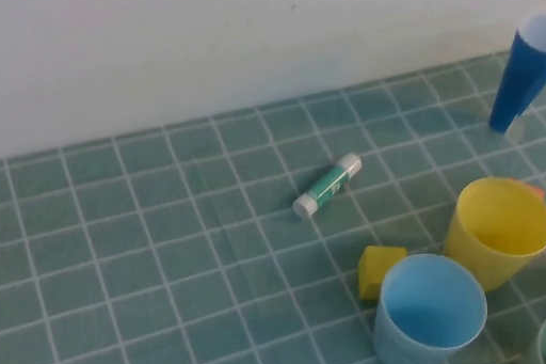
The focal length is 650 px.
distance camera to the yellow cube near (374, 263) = 54 centimetres.
